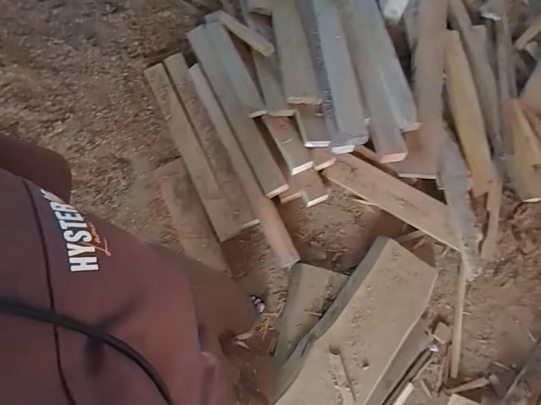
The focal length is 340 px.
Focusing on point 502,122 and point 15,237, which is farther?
point 502,122

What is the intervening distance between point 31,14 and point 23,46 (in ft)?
1.169

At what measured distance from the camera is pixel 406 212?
147.7 centimetres

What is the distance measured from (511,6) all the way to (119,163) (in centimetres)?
225.4

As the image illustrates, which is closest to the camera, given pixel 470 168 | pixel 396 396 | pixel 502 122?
pixel 396 396

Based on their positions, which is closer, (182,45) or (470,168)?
(470,168)

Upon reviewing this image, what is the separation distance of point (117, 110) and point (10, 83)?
600 millimetres

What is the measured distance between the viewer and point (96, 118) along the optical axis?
1.704 m

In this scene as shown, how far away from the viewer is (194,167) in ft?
5.101

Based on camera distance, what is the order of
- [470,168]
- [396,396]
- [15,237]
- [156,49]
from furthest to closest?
[156,49] → [470,168] → [396,396] → [15,237]

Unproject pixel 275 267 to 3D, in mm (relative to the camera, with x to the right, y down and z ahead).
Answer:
(23, 277, 1413)

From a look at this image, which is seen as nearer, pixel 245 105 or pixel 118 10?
pixel 245 105

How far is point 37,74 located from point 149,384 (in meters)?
2.120

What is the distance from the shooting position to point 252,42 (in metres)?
1.659

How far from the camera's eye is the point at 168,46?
184.9 centimetres

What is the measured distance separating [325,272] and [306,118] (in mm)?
699

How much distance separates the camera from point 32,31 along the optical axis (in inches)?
78.19

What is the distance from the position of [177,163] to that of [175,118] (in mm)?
248

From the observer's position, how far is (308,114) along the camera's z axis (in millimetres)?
1557

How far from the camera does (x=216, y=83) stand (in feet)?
5.580

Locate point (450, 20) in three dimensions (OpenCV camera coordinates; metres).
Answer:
(0.923, -0.939, 1.777)

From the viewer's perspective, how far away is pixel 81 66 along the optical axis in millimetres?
1829

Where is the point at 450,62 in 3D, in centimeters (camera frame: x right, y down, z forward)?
(89.7, -69.9, 171.8)
